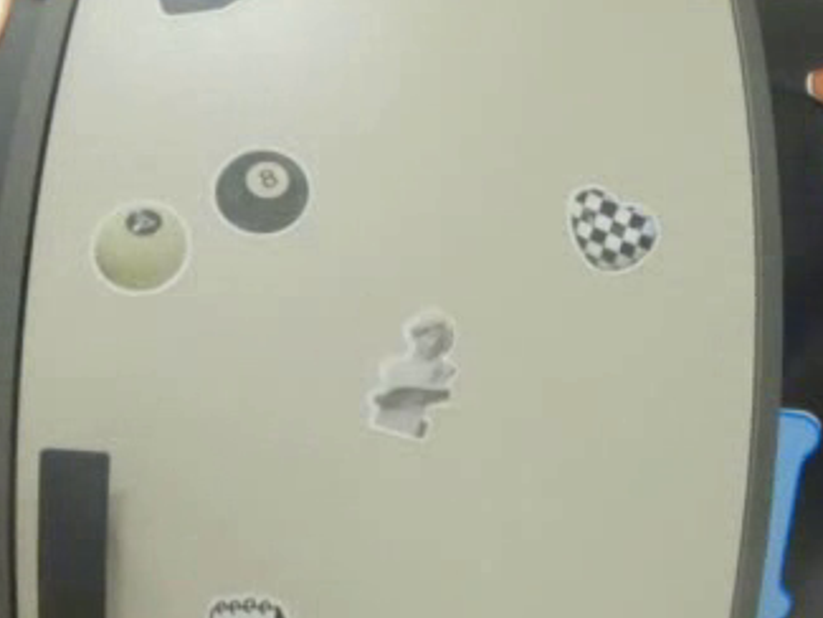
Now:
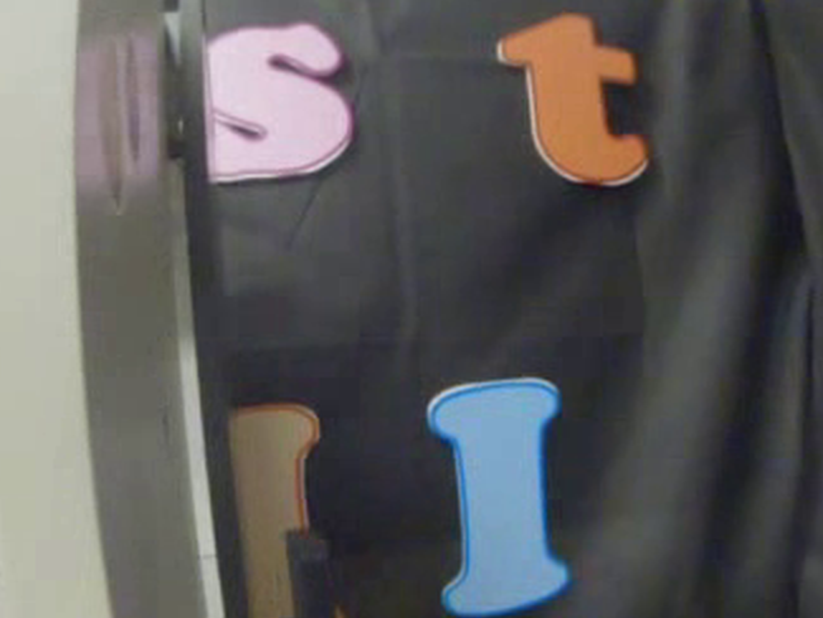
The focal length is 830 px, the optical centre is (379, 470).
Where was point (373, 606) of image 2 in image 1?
hidden
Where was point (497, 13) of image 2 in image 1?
[808, 46]
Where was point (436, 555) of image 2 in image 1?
hidden
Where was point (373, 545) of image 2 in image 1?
hidden
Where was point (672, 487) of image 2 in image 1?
out of view
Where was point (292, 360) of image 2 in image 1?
hidden
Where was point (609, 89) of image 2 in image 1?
out of view
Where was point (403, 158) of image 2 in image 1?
hidden
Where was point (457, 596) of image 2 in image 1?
hidden
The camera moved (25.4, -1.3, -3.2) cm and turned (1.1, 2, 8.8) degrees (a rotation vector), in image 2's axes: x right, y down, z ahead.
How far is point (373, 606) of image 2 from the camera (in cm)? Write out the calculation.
Match in image 1: hidden, so can't triangulate
Depth by eye ~ 89.8 cm
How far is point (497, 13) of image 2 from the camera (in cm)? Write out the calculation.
Match in image 1: (808, 46)
Lens distortion: too large to triangulate
Depth by eye ~ 85.3 cm
